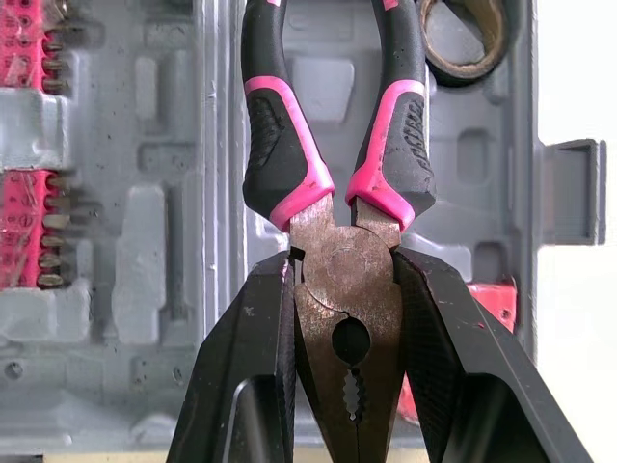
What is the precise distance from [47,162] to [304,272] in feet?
0.41

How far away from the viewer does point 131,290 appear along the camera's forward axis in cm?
14.7

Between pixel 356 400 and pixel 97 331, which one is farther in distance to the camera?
pixel 97 331

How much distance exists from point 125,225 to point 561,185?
0.17 m

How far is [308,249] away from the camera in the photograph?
0.09 metres

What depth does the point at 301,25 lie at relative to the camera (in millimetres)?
160

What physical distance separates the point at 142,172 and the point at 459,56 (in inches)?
5.53

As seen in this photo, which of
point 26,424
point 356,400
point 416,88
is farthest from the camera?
point 26,424

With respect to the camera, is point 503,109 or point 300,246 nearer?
point 300,246

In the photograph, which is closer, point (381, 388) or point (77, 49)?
point (381, 388)

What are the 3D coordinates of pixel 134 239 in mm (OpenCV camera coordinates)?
(-68, 2, 147)

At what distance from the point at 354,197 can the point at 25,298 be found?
13.5cm

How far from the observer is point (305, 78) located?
158mm

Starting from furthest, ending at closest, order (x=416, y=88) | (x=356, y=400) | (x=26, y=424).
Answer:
(x=26, y=424) → (x=416, y=88) → (x=356, y=400)

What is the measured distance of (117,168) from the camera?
157mm

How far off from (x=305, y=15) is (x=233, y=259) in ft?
0.35

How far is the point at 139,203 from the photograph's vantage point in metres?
0.15

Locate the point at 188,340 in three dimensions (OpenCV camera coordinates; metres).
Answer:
(-0.049, 0.043, 0.153)

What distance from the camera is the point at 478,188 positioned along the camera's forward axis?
0.16 meters

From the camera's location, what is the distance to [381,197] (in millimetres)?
89

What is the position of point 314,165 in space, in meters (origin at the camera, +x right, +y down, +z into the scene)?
(0.001, -0.016, 0.091)

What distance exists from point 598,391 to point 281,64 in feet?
0.64

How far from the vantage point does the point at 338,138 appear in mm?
160
